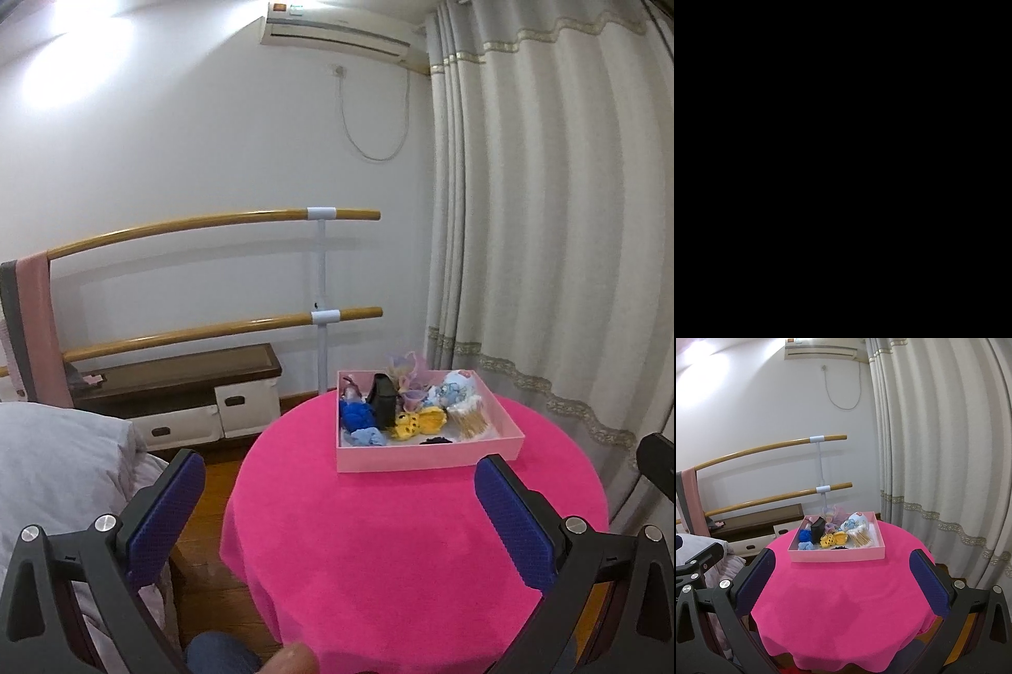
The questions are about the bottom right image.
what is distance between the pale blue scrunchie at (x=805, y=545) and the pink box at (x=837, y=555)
121 millimetres
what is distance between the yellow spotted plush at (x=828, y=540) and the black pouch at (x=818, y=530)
46 millimetres
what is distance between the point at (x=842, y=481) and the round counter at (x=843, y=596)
1688 millimetres
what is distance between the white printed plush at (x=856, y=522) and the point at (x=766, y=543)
1263 millimetres
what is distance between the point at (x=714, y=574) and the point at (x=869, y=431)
2023 millimetres
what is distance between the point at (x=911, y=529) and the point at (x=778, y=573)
1486 millimetres
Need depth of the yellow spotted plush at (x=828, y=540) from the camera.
510 millimetres
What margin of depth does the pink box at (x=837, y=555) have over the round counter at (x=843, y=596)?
110 millimetres
